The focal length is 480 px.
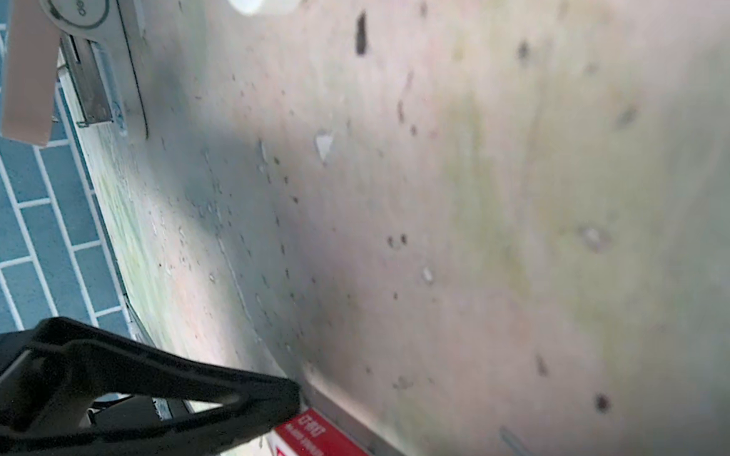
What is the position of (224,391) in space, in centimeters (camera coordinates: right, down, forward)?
(-3.6, 3.9, 12.0)

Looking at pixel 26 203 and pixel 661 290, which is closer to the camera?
pixel 661 290

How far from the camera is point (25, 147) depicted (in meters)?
0.638

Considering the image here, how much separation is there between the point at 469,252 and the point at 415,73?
0.022 m

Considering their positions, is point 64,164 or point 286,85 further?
point 64,164

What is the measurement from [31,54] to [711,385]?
0.234 metres

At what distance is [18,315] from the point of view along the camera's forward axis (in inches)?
25.25

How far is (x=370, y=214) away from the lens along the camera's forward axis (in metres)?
0.080

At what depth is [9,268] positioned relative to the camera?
0.633m

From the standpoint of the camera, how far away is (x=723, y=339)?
0.038 metres

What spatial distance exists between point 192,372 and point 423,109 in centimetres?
9.2

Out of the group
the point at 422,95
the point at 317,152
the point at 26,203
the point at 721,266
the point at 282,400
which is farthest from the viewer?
the point at 26,203

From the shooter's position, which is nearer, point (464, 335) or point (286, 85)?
point (464, 335)

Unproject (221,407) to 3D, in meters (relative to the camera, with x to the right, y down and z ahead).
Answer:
(-0.034, 0.040, 0.111)

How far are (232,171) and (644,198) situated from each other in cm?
11.1

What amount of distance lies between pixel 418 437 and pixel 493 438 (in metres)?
0.021

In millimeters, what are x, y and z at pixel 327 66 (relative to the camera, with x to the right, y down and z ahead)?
(-6, -23, 81)

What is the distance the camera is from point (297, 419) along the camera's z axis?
11.6cm

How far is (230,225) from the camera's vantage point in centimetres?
15.0

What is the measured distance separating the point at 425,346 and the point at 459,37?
41mm

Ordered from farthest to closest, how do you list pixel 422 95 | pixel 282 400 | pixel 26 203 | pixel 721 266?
pixel 26 203 > pixel 282 400 > pixel 422 95 > pixel 721 266

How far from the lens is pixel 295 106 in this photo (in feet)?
0.309

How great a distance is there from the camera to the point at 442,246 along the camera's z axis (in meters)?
0.066
